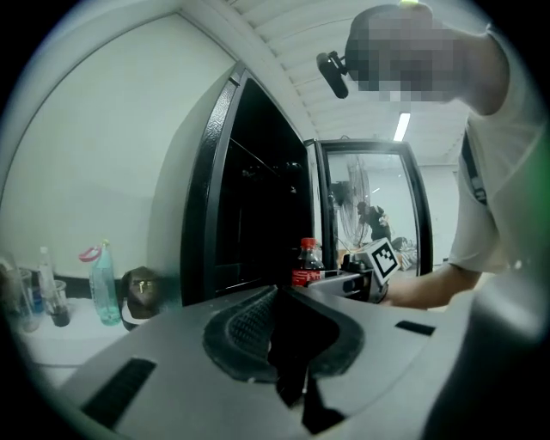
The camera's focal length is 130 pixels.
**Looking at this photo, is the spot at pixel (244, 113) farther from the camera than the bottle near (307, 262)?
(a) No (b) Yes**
b

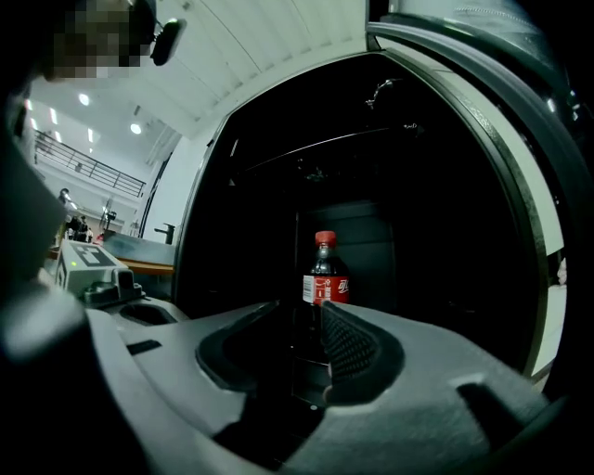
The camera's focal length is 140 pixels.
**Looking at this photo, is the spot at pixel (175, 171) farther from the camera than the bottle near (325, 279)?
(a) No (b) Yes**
b

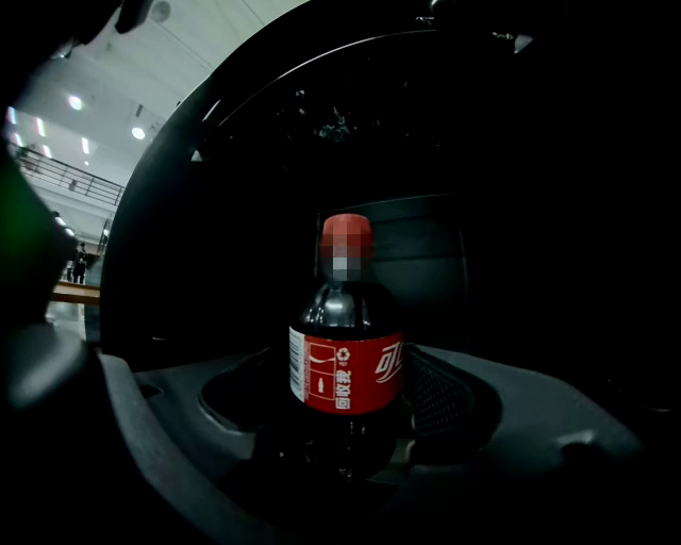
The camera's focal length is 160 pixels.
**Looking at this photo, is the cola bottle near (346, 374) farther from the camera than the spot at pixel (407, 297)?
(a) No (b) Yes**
a

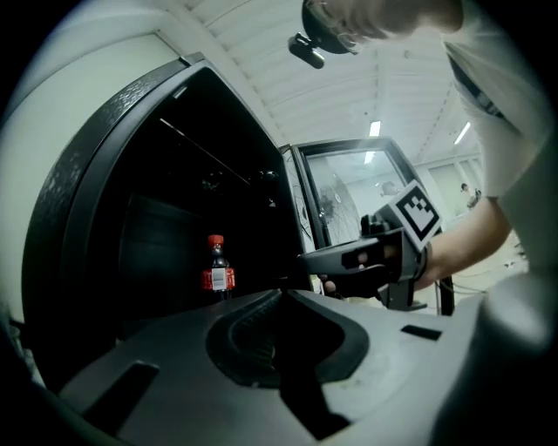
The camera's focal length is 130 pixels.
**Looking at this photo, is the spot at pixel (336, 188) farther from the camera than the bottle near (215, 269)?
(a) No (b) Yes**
b

